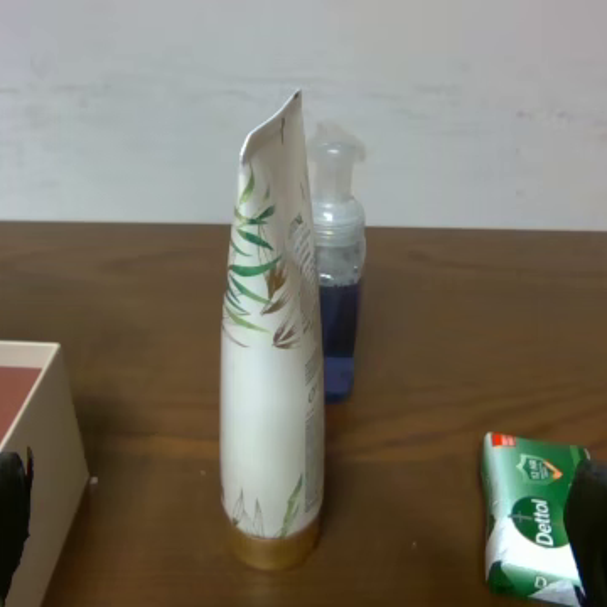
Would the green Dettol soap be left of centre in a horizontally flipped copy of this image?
yes
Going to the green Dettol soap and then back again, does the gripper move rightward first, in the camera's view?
yes
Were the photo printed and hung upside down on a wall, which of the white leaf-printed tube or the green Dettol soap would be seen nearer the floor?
the white leaf-printed tube
